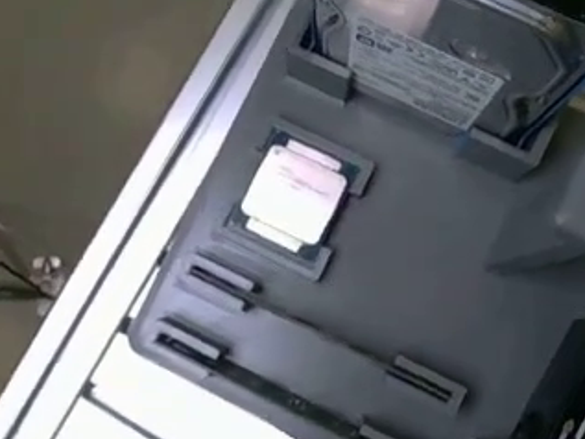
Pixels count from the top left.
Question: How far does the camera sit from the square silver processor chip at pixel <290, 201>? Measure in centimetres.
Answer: Maybe 34.9 centimetres.

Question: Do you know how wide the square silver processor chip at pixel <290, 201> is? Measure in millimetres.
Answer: Around 42 millimetres across.

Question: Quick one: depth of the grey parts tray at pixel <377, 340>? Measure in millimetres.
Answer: Approximately 354 millimetres.

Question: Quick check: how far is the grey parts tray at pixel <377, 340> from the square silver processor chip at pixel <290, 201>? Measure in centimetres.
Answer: About 7.9 centimetres apart.

